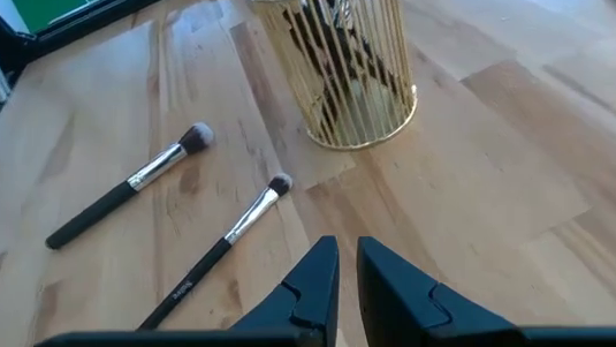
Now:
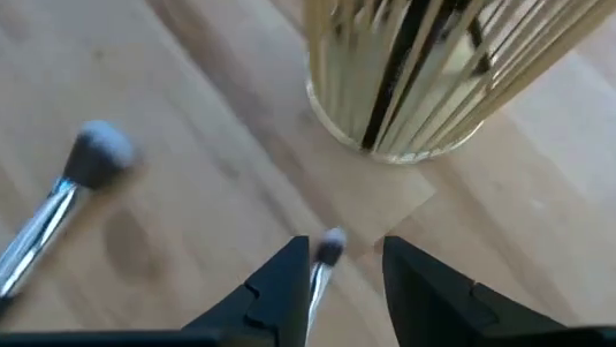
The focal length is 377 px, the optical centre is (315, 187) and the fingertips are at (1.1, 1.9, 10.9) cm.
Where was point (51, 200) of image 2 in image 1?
[169, 151]
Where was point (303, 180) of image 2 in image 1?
[285, 157]
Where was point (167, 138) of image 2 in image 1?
[230, 136]
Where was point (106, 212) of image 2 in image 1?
[188, 166]
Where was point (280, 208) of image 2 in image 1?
[267, 169]
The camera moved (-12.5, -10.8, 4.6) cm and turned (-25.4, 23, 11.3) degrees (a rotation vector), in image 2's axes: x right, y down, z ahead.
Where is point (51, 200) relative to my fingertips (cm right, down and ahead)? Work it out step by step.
Match in image 1: (169, 151)
Lens distortion: small
With the camera's turn undone = (169, 151) rotated by (25.4, -23, -11.3) degrees = (-132, -18)
Parallax in y = -18 - 200 = -218 px
Pixels from centre = -18 - 187 = -205 px
Depth = (focal length * move down - pixels from centre * move ahead) / parallax = (377 * (-10.8) - (-205) * 4.6) / (-218) = (-4071.6 - (-943)) / (-218) = -3128.6 / (-218) = 14.4 cm
Right of the camera ≈ -10.3 cm
Down from the camera ≈ 0.5 cm
From the fingertips = (right, down, depth) - fingertips = (-10.3, 0.5, 14.4) - (1.1, 1.9, 10.9) = (-11.4, -1.4, 3.5) cm
Between the fingers? no
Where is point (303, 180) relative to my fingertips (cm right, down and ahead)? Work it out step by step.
Match in image 1: (285, 157)
Lens distortion: small
With the camera's turn undone = (285, 157) rotated by (25.4, -23, -11.3) degrees = (70, -23)
Parallax in x = 70 - 303 = -233 px
Pixels from centre = 70 - 315 = -245 px
Depth = (focal length * move right - pixels from centre * move ahead) / parallax = (377 * (-12.5) - (-245) * 4.6) / (-233) = (-4712.5 - (-1127)) / (-233) = -3585.5 / (-233) = 15.4 cm
Right of the camera = (x - centre x) * depth / focal length = (303 - 315) * 15.4 / 377 = -0.5 cm
Down from the camera = (y - centre y) * depth / focal length = (180 - 187) * 15.4 / 377 = -0.3 cm
From the fingertips = (right, down, depth) - fingertips = (-0.5, -0.3, 15.4) - (1.1, 1.9, 10.9) = (-1.6, -2.2, 4.5) cm
Between the fingers? no
